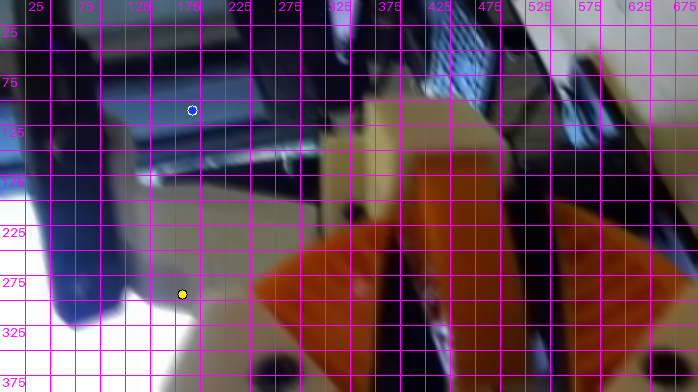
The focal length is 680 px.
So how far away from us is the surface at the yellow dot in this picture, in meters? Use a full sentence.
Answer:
Judging by eye, the surface at the yellow dot is 0.30 m from the camera.
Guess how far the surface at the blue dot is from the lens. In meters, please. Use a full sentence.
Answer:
The depth at the surface at the blue dot is 3.56 m.
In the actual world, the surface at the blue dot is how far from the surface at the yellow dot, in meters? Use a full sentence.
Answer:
In the real scene, the surface at the blue dot and the surface at the yellow dot are separated by 3.37 m, point to point.
